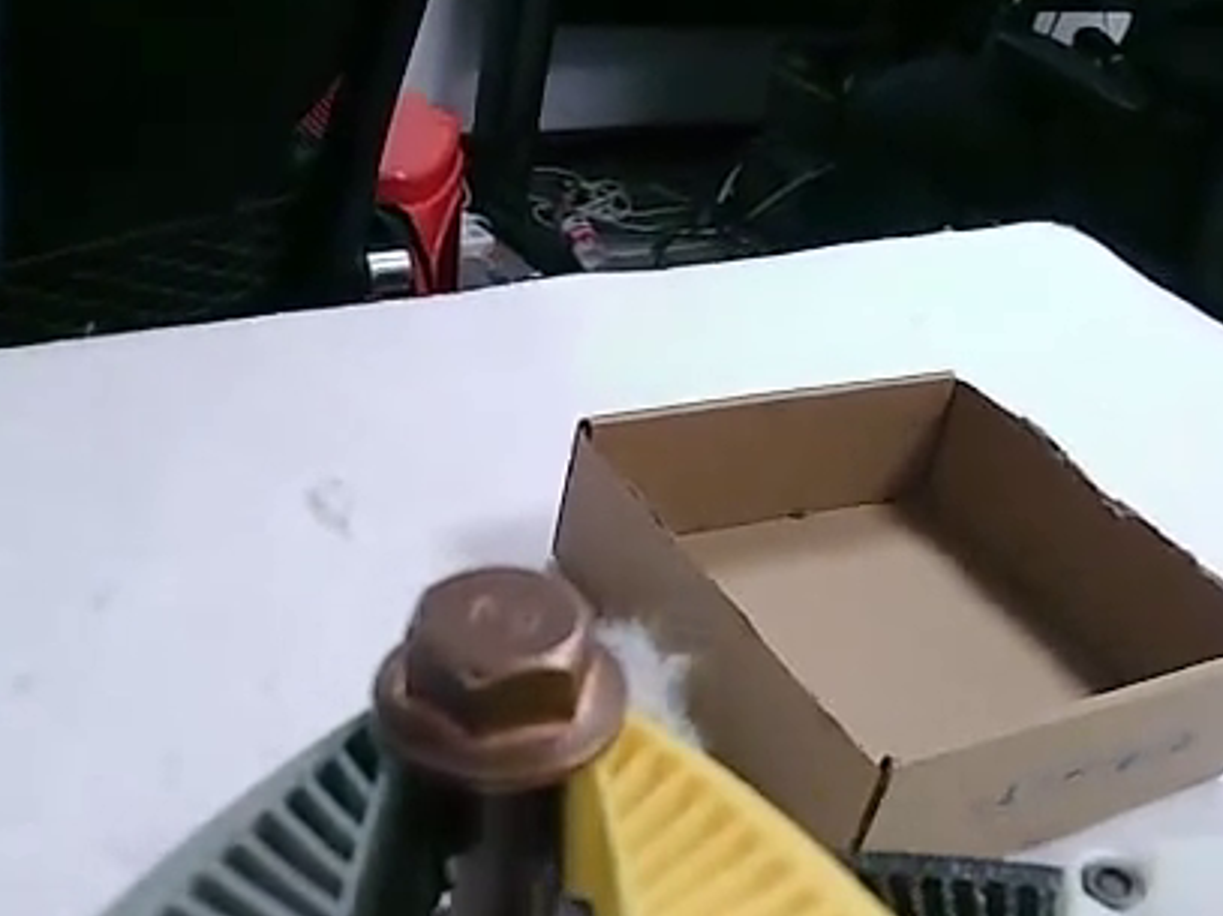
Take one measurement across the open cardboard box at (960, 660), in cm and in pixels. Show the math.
Real span ≈ 19.1 cm
Edges: (650, 412), (1141, 804)
Span in the image = √((1141 − 650)² + (804 − 412)²) = 628 px
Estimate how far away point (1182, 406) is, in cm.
65.3
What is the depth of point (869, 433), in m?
0.498
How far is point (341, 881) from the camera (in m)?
0.101
